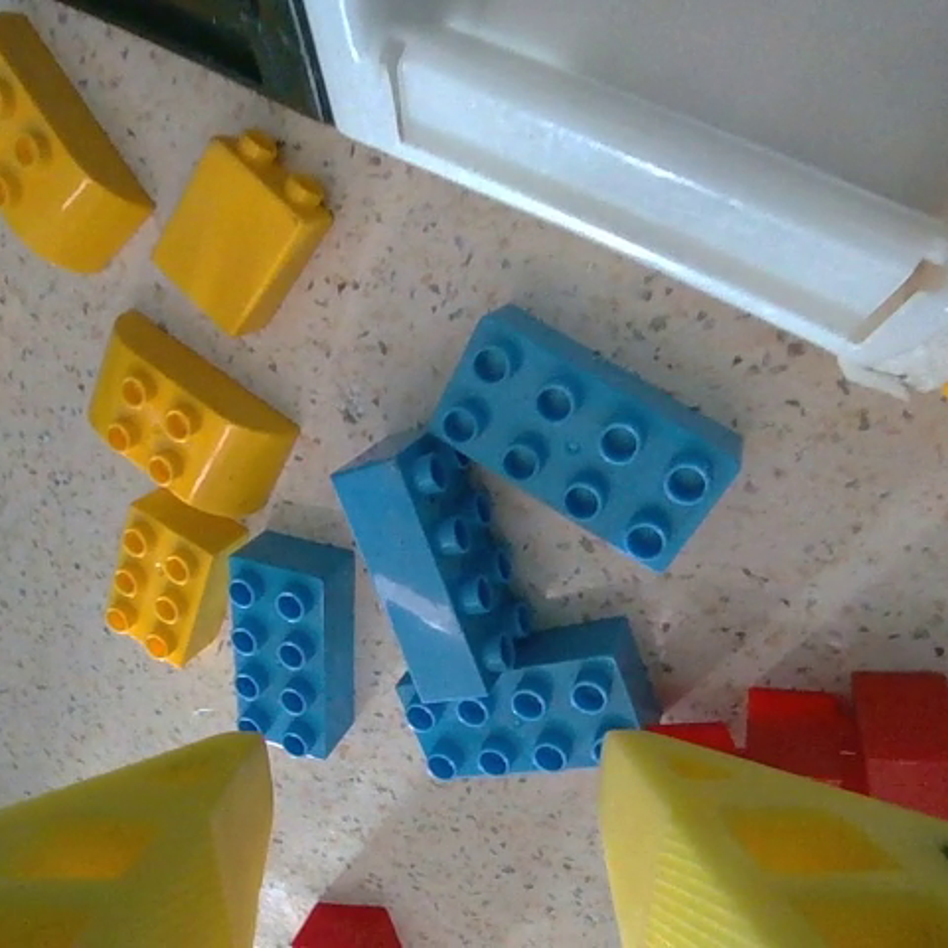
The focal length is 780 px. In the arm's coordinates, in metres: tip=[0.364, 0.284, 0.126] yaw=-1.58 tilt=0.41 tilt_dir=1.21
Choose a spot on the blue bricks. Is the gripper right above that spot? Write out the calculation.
Blue bricks: pixel (575, 435)
Spot straight below the gripper: (585, 518)
Gap right in the image: about -0.003 m
Gap up in the image: about 0.018 m
Image right, in the arm's axes = (cos(yaw), sin(yaw)) = (cos(-1.58), sin(-1.58)) = (-0.009, -1.000)
Image up, in the arm's axes = (-sin(yaw), cos(yaw)) = (1.000, -0.009)
Move = gap right * image right + gap up * image up = -0.003 * (-0.009, -1.000) + 0.018 * (1.000, -0.009) = (0.018, 0.003) m
Target = tip + move = (0.364, 0.284) + (0.018, 0.003) = (0.382, 0.287) m
Length of the move = sqrt(0.018^2 + 0.003^2) = 0.018 m
Lined up (within 0.02 m)? 0.018 < 0.02, so yes
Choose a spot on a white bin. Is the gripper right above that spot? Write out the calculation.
White bin: pixel (656, 178)
Spot straight below the gripper: (585, 518)
Gap right in the image: about 0.013 m
Gap up in the image: about 0.069 m
Image right, in the arm's axes = (cos(yaw), sin(yaw)) = (cos(-1.58), sin(-1.58)) = (-0.009, -1.000)
Image up, in the arm's axes = (-sin(yaw), cos(yaw)) = (1.000, -0.009)
Move = gap right * image right + gap up * image up = 0.013 * (-0.009, -1.000) + 0.069 * (1.000, -0.009) = (0.069, -0.014) m
Target = tip + move = (0.364, 0.284) + (0.069, -0.014) = (0.433, 0.270) m
Length of the move = sqrt(0.069^2 + (-0.014)^2) = 0.070 m
Lined up (within 0.02 m)? 0.070 >= 0.02, so no
